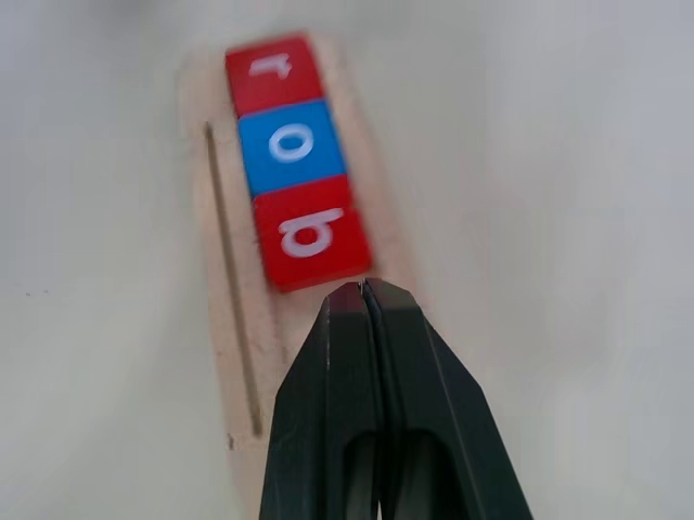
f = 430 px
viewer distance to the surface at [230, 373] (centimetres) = 11.2
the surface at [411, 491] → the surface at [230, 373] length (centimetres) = 6.4
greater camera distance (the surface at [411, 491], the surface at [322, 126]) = surface at [322, 126]
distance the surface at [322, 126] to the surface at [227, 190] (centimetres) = 3.6
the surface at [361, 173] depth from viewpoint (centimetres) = 13.6
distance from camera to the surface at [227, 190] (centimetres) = 13.2
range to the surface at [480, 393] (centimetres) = 6.4
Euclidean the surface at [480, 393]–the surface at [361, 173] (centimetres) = 8.8
